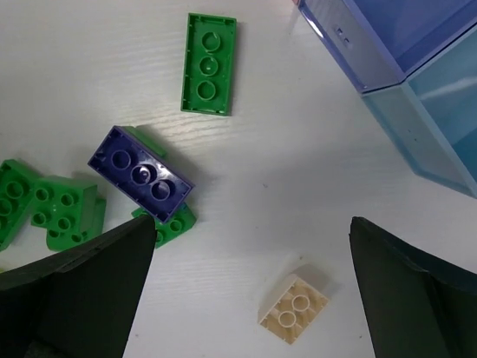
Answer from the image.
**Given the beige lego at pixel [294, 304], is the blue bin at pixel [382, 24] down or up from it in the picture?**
up

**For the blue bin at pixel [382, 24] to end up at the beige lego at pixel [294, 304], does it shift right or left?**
left

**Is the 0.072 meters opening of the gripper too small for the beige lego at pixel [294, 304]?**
no

